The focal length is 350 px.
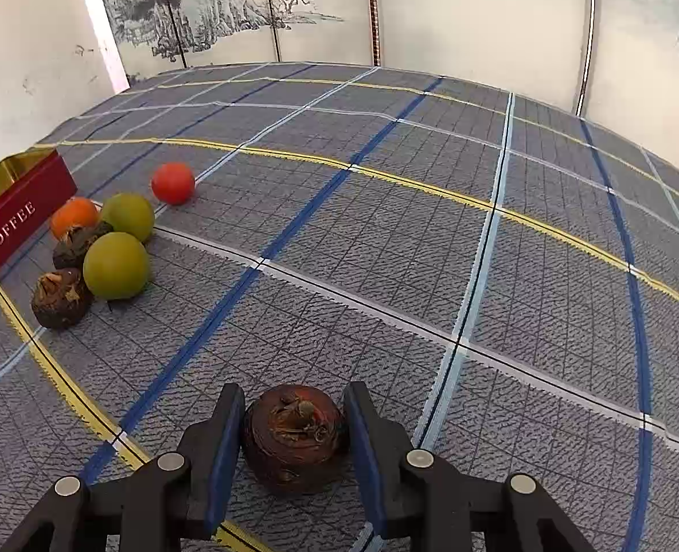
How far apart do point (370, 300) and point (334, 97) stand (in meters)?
0.301

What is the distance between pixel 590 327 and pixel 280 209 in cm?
19.0

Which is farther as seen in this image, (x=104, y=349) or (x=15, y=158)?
(x=15, y=158)

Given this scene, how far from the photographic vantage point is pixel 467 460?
4.28 inches

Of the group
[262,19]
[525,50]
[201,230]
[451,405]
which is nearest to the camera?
[451,405]

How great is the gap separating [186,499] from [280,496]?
0.050 meters

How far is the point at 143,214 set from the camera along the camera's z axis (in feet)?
0.605

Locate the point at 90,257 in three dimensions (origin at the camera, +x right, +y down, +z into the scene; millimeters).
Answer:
(-125, -12, 147)

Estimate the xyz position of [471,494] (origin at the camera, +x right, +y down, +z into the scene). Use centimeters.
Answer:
(3.3, 4.9, 6.7)

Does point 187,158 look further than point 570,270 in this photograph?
Yes

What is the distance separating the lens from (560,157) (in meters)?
0.275

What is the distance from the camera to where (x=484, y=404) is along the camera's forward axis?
4.88 inches

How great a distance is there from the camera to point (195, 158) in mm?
278

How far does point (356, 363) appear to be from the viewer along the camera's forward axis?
13.9 centimetres

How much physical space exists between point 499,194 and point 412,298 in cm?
12.0

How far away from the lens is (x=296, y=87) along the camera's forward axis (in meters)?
0.411

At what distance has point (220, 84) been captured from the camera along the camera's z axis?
0.473 meters

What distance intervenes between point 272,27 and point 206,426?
128.7cm

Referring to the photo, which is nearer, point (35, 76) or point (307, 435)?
point (307, 435)

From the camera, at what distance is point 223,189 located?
0.775 ft

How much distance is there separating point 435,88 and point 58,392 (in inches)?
19.15

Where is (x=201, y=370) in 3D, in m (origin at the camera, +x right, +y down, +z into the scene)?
(-0.058, 0.039, 0.137)

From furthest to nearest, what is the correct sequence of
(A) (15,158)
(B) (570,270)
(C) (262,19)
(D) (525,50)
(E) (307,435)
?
1. (C) (262,19)
2. (D) (525,50)
3. (A) (15,158)
4. (B) (570,270)
5. (E) (307,435)
